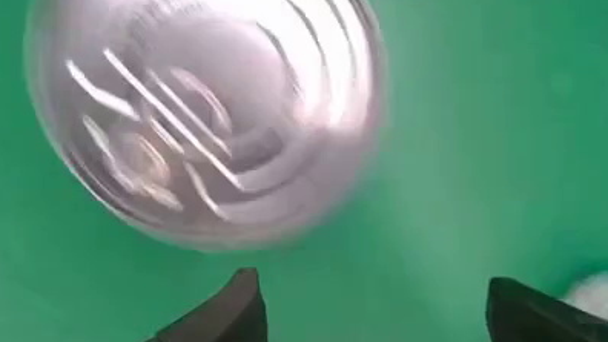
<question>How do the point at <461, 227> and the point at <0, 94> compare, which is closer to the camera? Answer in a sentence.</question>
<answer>The point at <0, 94> is in front.</answer>
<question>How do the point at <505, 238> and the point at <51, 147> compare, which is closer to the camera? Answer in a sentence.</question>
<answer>The point at <51, 147> is in front.</answer>
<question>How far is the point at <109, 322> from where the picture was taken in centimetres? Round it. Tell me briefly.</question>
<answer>Somewhere near 17 centimetres.</answer>
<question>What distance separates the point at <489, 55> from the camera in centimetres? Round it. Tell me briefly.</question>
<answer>Depth: 17 centimetres.</answer>
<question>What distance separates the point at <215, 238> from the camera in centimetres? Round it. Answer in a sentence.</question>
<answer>Its depth is about 17 centimetres.</answer>
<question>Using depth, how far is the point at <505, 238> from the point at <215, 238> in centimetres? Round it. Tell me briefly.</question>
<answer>About 11 centimetres apart.</answer>
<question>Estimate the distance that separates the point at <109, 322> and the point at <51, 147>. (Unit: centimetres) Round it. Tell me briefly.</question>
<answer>About 6 centimetres.</answer>
